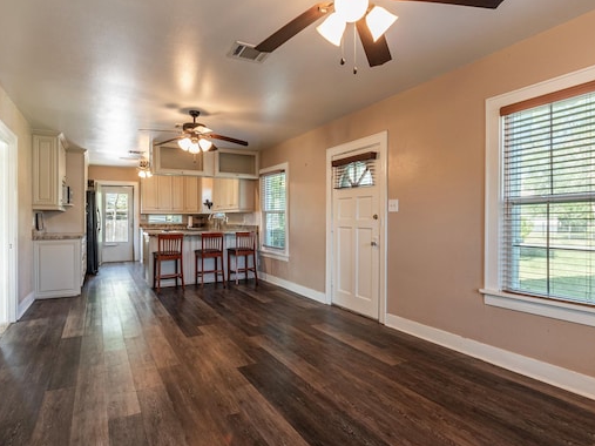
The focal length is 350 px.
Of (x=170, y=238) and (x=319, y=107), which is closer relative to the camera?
(x=319, y=107)

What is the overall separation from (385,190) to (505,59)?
155 cm

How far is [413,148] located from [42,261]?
5146mm

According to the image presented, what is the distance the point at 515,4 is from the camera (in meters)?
2.12

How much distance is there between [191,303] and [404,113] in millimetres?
3573

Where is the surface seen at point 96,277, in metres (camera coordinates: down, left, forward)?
(1.07, 3.96, 6.68)

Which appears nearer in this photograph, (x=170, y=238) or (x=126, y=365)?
(x=126, y=365)

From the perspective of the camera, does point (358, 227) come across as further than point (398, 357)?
Yes

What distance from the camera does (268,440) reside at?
1.86 metres

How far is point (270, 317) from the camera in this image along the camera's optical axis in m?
4.10

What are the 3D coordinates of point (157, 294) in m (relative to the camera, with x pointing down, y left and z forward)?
(1.09, 2.15, 5.24)

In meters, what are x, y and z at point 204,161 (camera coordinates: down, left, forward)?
(-1.06, 1.61, 5.89)

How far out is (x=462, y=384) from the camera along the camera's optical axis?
2493 mm

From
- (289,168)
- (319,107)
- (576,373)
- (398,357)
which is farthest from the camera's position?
(289,168)

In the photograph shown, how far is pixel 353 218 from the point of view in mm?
4299

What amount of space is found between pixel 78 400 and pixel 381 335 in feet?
8.58

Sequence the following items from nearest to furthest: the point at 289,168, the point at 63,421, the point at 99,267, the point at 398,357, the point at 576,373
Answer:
the point at 63,421, the point at 576,373, the point at 398,357, the point at 289,168, the point at 99,267

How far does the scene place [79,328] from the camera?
3651 millimetres

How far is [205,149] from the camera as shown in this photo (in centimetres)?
425

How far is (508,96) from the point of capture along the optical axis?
8.84 feet

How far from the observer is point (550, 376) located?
8.16 feet

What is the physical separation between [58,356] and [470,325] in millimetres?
3525

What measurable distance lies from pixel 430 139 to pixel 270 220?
352 cm
